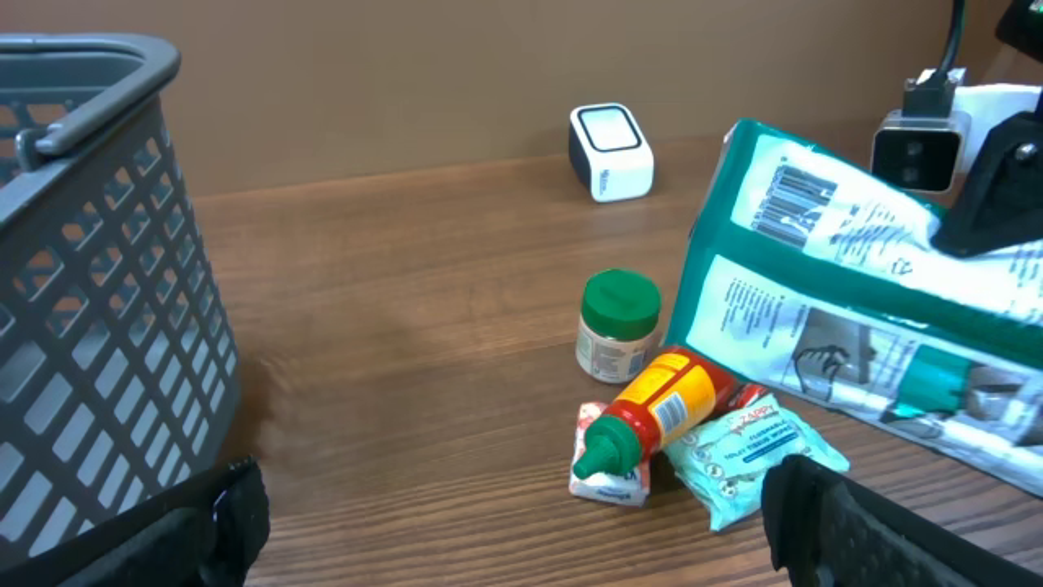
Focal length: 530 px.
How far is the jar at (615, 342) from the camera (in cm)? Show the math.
Actual size ≈ 10.0 cm
Endpoints: (609, 382), (626, 271)
Size in pixels = √((626 − 609)² + (382 − 271)²) = 112 px
Distance from the camera = focal length × actual size ÷ size in pixels = 530 × 10.0 ÷ 112 = 47.3 cm
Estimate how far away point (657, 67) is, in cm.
76.7
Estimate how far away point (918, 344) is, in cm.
23.4
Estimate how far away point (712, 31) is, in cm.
75.0
